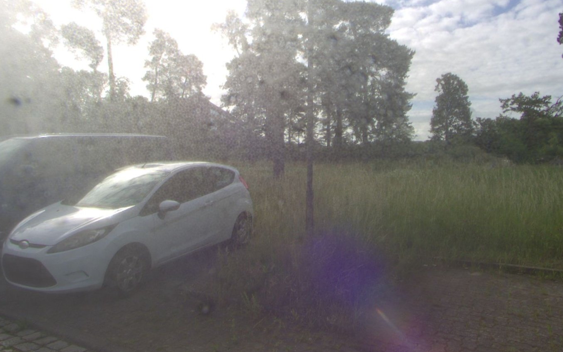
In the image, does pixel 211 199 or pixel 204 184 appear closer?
pixel 211 199

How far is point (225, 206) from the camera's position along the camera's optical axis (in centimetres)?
638

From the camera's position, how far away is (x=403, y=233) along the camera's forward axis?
656 centimetres

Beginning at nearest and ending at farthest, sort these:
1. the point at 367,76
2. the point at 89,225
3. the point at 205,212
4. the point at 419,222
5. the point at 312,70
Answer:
the point at 89,225 < the point at 312,70 < the point at 205,212 < the point at 419,222 < the point at 367,76

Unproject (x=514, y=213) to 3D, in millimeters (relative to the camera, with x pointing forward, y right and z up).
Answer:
(7148, 3950, -612)

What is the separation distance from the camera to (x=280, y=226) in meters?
5.26

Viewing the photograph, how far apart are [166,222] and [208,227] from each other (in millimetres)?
904

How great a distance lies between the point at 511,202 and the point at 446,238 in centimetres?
169

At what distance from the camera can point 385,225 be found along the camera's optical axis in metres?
5.63

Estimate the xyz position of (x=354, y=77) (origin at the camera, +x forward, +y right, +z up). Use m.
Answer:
(46.03, 8.12, 10.67)

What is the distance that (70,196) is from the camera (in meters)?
5.61

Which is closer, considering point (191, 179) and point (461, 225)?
point (191, 179)

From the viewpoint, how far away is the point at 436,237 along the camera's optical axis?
6792 millimetres

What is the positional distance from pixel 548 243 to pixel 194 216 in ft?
16.8

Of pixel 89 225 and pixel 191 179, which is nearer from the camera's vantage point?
pixel 89 225

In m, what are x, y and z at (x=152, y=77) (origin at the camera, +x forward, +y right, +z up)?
(65.38, -21.02, 15.47)

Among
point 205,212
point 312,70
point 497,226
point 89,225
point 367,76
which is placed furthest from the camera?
point 367,76

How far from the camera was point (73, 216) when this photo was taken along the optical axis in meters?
4.69

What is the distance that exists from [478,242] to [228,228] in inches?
156

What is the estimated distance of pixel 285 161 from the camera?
1804 cm

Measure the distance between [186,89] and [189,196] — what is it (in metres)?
59.0

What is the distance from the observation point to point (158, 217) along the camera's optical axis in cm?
510

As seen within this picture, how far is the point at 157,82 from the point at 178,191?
63145mm
